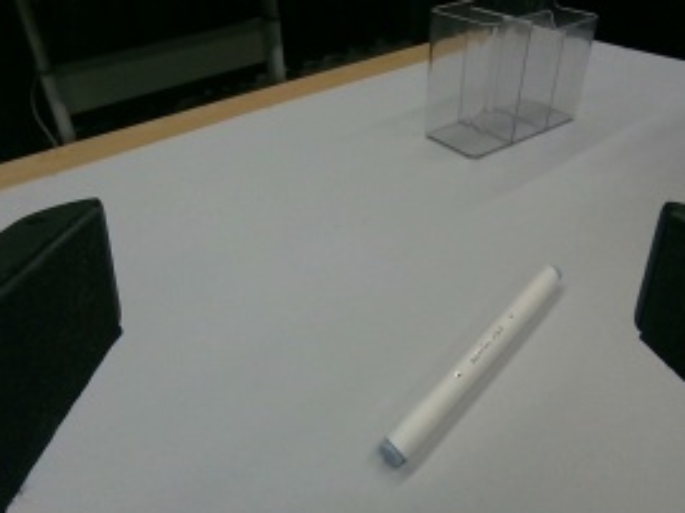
what is the distance from camera to point (173, 122) minus the distance to point (534, 337)
A: 71.4 cm
B: 44.7 cm
C: 17.5 cm
D: 27.9 cm
Answer: D
Find which of point (453, 89) and point (160, 312) lies farther from the camera.
A: point (160, 312)
B: point (453, 89)
Answer: B
Need depth of point (400, 243) from the camera.
A: 34.0 cm
B: 15.5 cm
C: 7.1 cm
Answer: A
point (216, 304) further from lens than point (56, 299)
A: No
B: Yes
Answer: B
If I drew a straight line from point (534, 337) to point (56, 299), how long would it be?
A: 7.5 cm
B: 24.1 cm
C: 13.5 cm
Answer: B
What is the distance between point (160, 312) and point (453, 89), measured point to point?
A: 48.6 cm
B: 26.8 cm
Answer: B
In the actual world, point (216, 304) is how far from point (173, 122)?
A: 69.4 cm
B: 31.6 cm
Answer: B
